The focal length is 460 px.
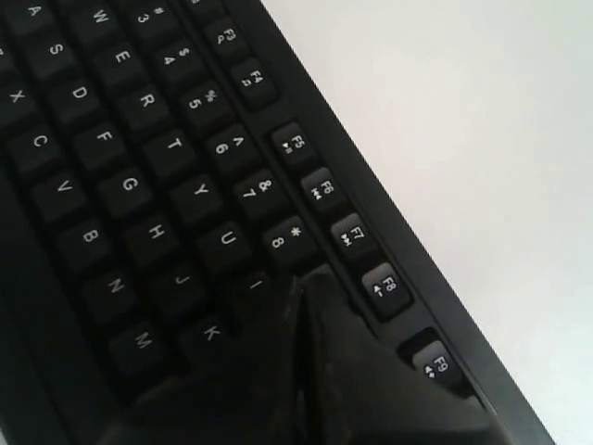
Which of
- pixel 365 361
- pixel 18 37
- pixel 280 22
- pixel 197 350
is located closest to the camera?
pixel 365 361

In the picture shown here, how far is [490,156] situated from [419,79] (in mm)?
42

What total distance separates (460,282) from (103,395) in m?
0.127

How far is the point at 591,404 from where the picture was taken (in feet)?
0.524

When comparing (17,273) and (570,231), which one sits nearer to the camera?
(17,273)

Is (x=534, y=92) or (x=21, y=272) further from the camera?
(x=534, y=92)

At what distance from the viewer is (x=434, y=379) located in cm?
14.3

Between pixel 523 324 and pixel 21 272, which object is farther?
pixel 523 324

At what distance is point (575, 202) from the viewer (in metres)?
0.179

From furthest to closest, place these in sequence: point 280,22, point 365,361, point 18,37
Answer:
point 280,22
point 18,37
point 365,361

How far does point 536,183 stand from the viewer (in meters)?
0.181

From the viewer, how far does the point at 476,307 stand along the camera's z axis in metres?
0.169

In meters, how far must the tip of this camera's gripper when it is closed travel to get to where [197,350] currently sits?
0.040

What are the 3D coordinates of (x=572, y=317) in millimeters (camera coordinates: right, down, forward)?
(101, 42, 169)

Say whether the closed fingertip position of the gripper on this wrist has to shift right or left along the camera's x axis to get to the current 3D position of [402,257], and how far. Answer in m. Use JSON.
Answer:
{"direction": "right", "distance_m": 0.034}

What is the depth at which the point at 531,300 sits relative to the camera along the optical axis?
17.0 centimetres

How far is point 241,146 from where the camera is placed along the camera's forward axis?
0.159 meters

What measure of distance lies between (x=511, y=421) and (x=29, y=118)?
18.5 centimetres

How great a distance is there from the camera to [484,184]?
180 mm

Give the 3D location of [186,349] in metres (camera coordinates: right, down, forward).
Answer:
(-0.034, 0.045, 0.141)

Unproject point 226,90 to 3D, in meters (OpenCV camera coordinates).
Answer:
(-0.025, -0.041, 0.165)

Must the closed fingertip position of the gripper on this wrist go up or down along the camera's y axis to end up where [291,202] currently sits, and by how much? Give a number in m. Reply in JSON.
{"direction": "up", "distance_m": 0.034}

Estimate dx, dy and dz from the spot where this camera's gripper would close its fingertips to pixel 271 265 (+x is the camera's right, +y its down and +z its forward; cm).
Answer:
(-1.0, -1.3, 3.0)

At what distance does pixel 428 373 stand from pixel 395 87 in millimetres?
109

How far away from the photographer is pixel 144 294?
0.146 metres

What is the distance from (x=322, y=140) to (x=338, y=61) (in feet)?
0.144
